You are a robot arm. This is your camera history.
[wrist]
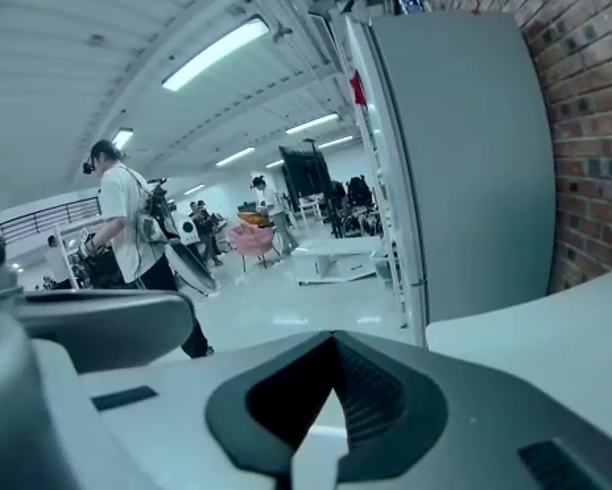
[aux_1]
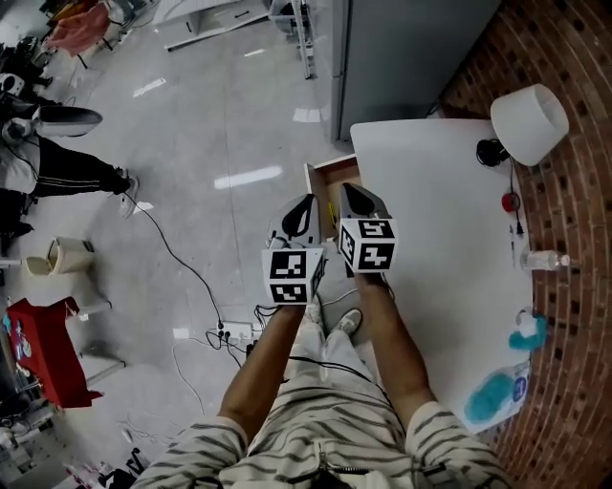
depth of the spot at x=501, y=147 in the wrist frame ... 0.35m
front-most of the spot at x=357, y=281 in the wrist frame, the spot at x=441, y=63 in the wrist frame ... The spot at x=441, y=63 in the wrist frame
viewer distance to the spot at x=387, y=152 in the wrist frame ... 0.50m
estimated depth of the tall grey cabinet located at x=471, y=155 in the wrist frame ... 0.40m
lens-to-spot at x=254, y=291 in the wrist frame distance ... 2.61m
